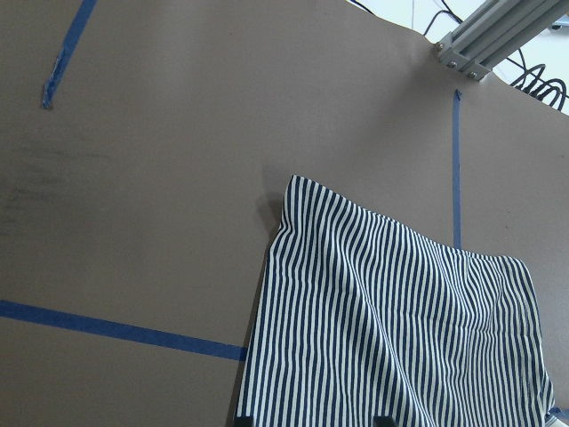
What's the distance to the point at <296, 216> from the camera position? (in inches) I'd estimate 14.1 inches.
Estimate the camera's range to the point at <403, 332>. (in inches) 14.5 inches, roughly.
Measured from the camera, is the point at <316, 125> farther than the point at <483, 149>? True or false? false
